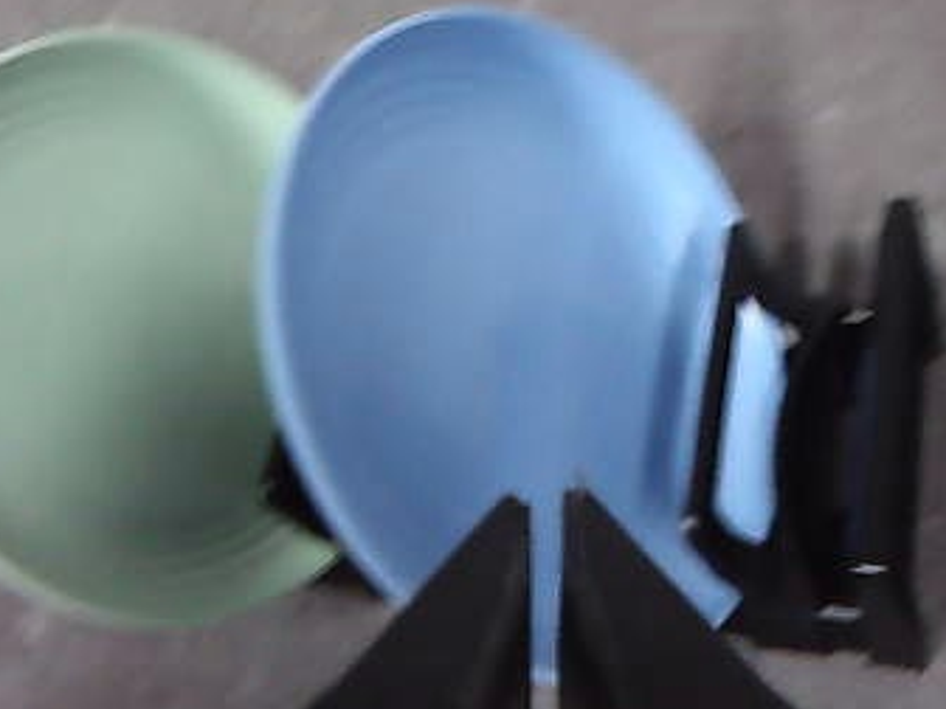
In the left-right direction, the blue plate at (477, 268) is displaced from the claw by 0.020m left.
In the pointing direction, the distance still to close between the jaws and the blue plate at (477, 268) is 0.248m.
